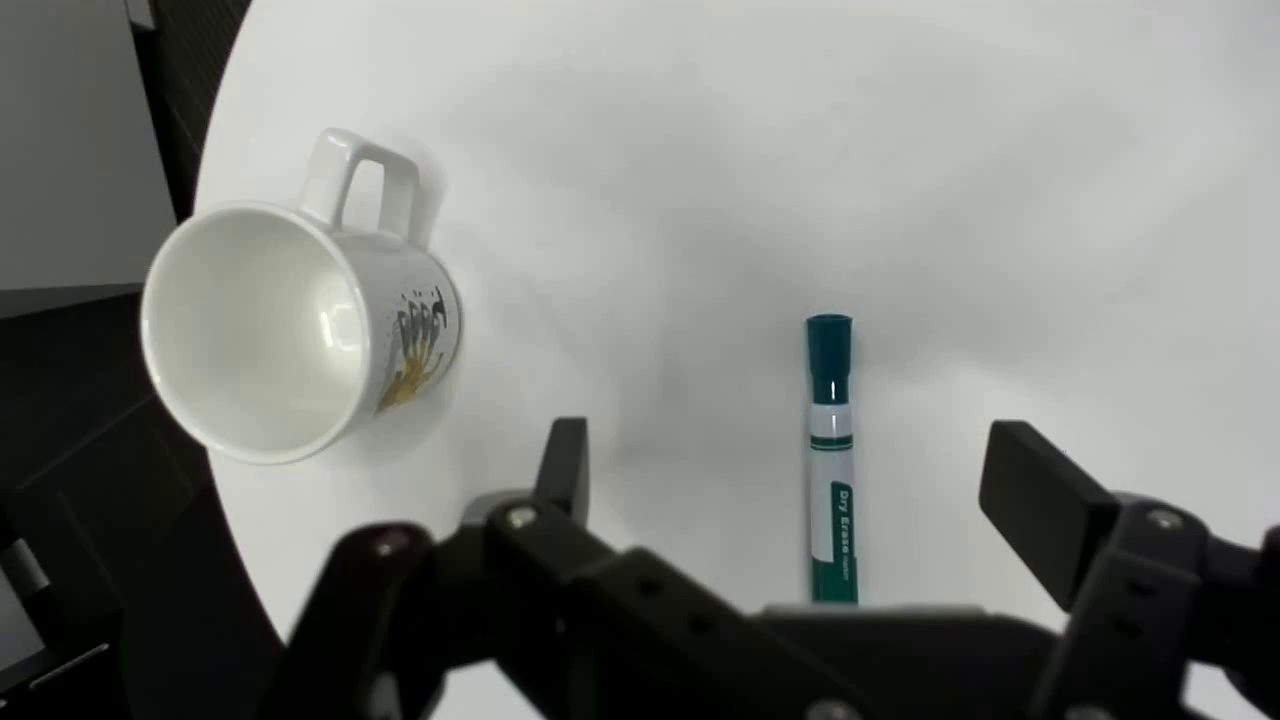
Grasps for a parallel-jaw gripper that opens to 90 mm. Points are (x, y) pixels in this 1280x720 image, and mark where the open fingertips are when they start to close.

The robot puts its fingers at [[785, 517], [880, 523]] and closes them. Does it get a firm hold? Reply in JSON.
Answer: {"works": true}

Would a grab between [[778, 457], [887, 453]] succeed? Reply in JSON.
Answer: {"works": true}

